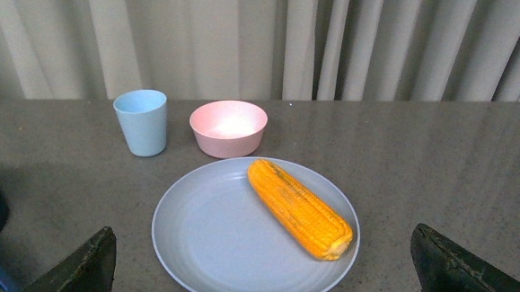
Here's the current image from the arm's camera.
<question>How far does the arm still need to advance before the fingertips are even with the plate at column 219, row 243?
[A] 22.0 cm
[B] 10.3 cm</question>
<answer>A</answer>
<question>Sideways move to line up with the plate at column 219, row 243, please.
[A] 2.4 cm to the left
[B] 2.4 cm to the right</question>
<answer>A</answer>
